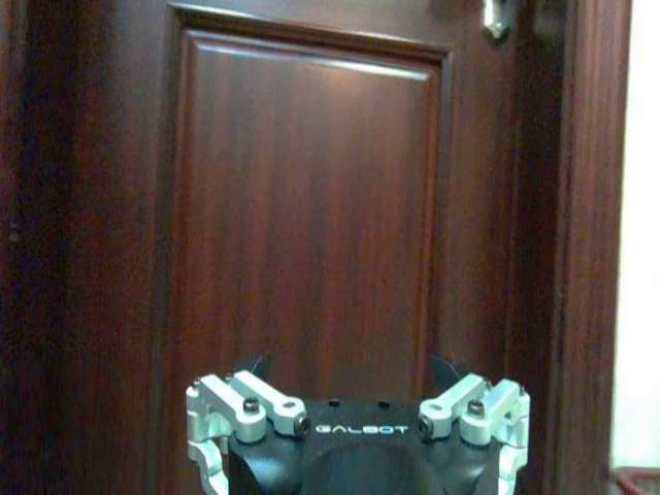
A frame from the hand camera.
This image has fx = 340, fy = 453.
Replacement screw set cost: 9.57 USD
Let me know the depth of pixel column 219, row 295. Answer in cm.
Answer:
Around 51.9 centimetres.
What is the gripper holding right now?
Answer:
Nothing.
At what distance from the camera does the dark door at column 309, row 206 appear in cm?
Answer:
Around 53.5 centimetres.
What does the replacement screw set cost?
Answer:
The replacement screw set costs 9.57 USD.
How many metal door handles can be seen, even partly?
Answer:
There is one, partly visible at the top.
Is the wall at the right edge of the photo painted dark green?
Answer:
No, it's white.
